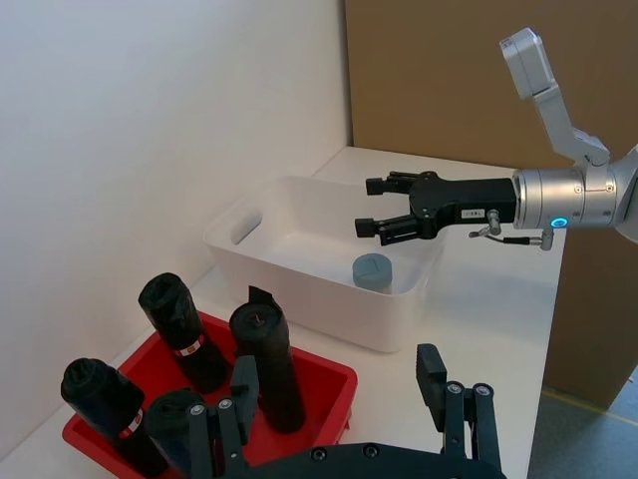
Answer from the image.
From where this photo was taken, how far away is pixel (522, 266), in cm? 58 cm
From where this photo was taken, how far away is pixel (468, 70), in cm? 75 cm
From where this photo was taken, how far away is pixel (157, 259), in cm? 55 cm
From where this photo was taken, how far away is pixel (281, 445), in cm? 41 cm
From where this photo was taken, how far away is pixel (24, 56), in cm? 37 cm
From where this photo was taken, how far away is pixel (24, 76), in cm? 37 cm
